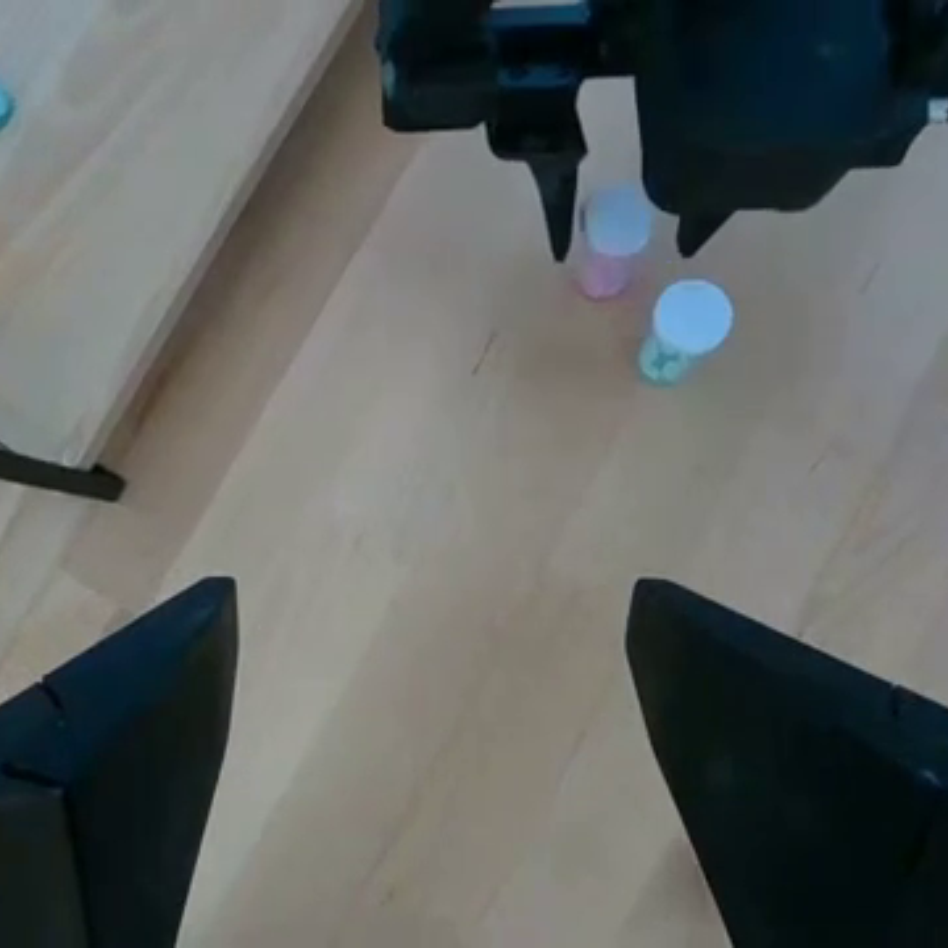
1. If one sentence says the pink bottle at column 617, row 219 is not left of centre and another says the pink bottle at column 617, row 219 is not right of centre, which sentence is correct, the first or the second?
the first
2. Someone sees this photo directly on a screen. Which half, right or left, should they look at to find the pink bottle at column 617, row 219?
right
